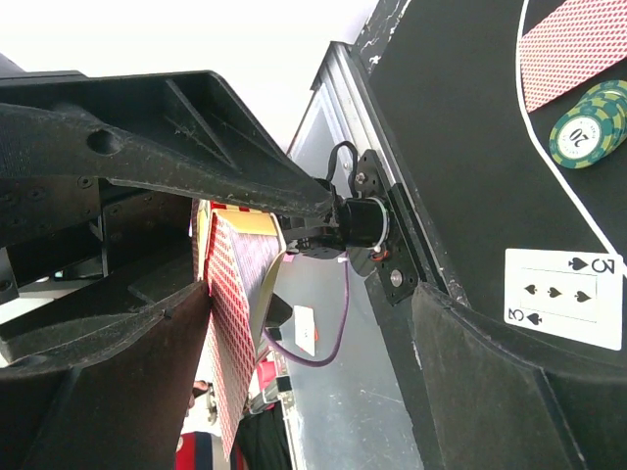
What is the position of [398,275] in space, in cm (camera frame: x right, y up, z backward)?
(9.9, -4.3, -45.0)

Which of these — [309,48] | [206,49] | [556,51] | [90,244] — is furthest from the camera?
[309,48]

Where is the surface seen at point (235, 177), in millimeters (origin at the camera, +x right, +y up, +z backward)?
(-27, 21, -134)

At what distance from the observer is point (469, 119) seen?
0.360m

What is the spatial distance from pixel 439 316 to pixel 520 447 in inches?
1.83

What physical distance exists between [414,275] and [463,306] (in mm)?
318

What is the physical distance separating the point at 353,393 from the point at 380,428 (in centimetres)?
7.5

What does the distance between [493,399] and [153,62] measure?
2.072 feet

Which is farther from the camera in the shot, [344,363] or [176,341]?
[344,363]

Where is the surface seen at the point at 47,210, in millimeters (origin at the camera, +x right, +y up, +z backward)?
(-100, 11, -143)

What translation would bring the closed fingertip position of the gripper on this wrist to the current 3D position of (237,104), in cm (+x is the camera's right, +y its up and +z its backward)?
(-3.1, 7.7, -1.2)

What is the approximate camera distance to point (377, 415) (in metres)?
0.506

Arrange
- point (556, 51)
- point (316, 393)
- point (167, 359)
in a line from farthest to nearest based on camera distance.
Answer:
1. point (316, 393)
2. point (556, 51)
3. point (167, 359)

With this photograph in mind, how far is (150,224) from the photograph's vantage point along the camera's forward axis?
18.9 centimetres

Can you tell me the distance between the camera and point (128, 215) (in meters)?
0.175

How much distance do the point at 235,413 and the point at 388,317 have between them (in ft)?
1.233

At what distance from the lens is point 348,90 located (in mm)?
573

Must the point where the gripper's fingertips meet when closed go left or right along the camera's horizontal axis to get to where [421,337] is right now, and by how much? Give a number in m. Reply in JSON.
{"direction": "right", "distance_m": 0.038}

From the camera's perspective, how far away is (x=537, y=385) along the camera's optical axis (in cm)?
6.4

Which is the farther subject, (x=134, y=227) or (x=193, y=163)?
(x=134, y=227)

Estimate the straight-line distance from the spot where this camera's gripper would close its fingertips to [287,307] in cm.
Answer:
5.3

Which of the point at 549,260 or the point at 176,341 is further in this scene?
the point at 549,260

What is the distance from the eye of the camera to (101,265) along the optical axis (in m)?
0.184

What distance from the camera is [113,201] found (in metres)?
0.166

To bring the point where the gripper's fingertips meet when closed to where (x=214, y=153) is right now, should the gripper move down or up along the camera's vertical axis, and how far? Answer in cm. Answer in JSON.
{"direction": "up", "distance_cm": 5.2}

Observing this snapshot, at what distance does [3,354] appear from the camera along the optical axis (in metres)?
0.154

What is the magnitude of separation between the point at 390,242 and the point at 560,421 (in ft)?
1.353
